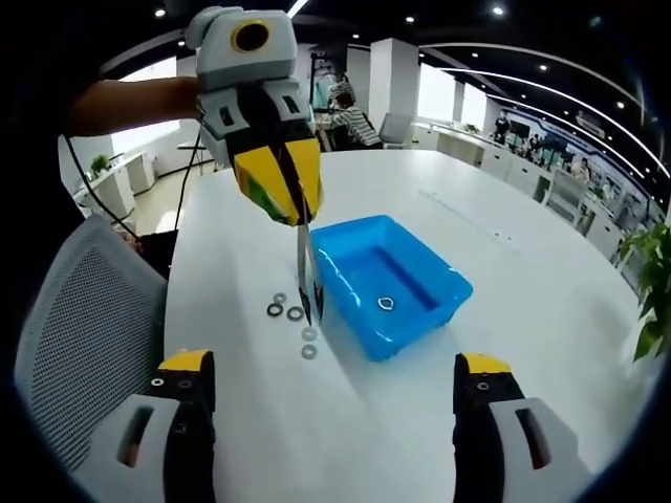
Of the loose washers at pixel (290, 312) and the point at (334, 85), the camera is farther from the point at (334, 85).
